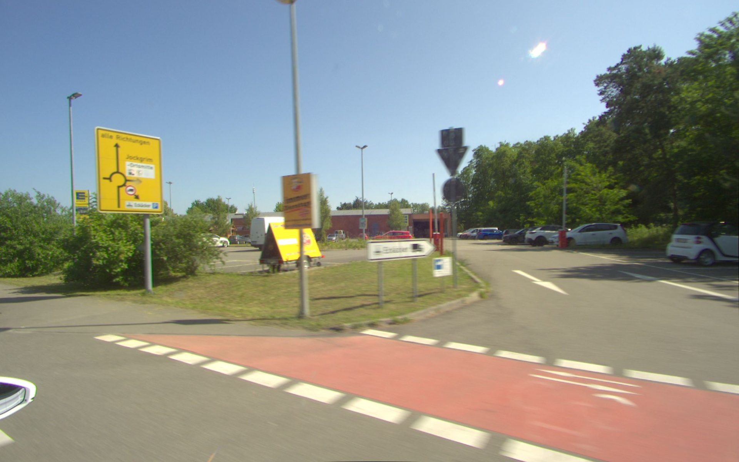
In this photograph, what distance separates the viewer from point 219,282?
12.0m

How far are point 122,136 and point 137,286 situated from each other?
5045 mm

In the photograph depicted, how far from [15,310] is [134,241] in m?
4.86

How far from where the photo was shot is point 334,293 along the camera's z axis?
968cm

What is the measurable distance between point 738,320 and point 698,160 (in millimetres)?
18430

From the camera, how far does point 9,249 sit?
17349mm

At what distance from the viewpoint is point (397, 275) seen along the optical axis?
12522 mm

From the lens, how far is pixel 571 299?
8451mm

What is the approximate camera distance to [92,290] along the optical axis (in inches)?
459

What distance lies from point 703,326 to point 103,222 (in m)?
15.9

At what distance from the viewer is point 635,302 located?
797cm

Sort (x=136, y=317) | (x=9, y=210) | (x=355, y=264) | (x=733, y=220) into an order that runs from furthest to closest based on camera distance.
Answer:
(x=733, y=220), (x=9, y=210), (x=355, y=264), (x=136, y=317)

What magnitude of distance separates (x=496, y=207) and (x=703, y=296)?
2659 inches

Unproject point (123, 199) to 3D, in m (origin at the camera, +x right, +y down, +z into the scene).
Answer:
(-6.93, -1.04, 10.62)

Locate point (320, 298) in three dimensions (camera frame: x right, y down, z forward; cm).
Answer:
(-121, 140, 919)

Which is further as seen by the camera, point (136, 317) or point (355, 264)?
point (355, 264)

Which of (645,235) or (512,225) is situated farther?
(512,225)

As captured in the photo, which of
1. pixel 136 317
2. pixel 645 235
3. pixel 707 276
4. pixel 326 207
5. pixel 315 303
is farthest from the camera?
pixel 326 207

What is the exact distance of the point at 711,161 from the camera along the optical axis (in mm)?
19606

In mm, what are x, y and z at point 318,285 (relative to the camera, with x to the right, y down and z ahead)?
(-1478, 1303, 10737)

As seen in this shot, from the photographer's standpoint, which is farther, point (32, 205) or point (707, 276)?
point (32, 205)

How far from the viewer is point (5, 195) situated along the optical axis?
708 inches

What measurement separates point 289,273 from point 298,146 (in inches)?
260
